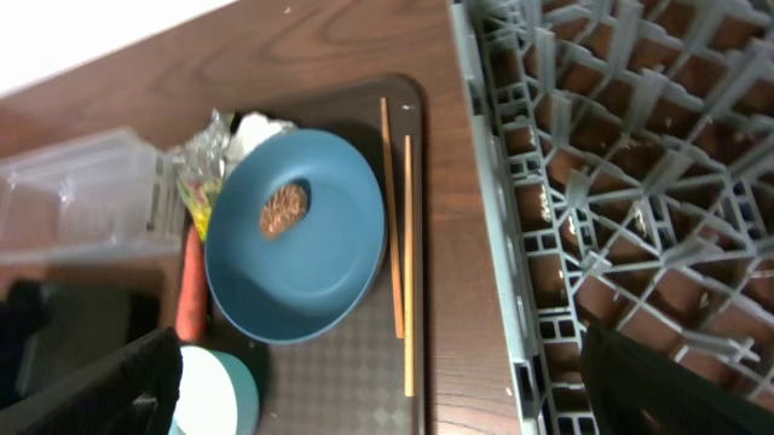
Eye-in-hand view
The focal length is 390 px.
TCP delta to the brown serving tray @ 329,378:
52 millimeters left, 222 millimeters down, 200 millimeters forward
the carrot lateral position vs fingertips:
210 millimeters left
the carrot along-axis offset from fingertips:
273 millimeters
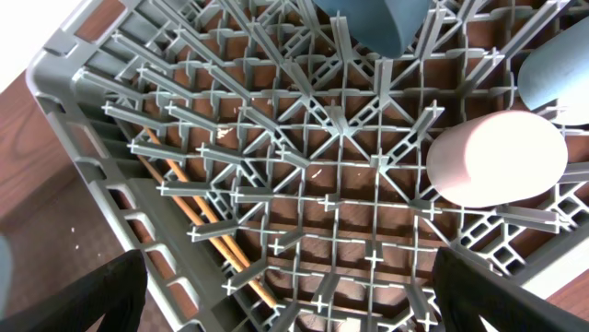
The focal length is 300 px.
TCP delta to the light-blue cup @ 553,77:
195 millimeters right, 39 millimeters up, 159 millimeters forward
